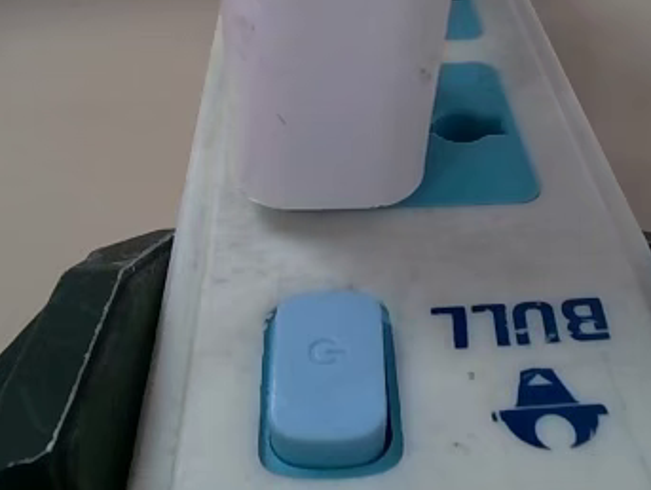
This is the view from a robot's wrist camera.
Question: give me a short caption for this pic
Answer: A worn white BULL power strip with a light blue switch and a pale plug-in adapter on it.

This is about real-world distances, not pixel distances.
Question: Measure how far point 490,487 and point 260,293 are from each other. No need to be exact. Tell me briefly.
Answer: Straight line: 3 centimeters.

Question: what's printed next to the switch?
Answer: The word BULL and a dark blue logo are printed to the right of the switch.

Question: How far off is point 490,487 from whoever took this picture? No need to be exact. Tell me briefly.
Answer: Somewhere near 7 centimeters.

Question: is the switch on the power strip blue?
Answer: Yes, the switch is light blue.

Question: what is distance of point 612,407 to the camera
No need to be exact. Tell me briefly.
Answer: I'd estimate 7 centimeters.

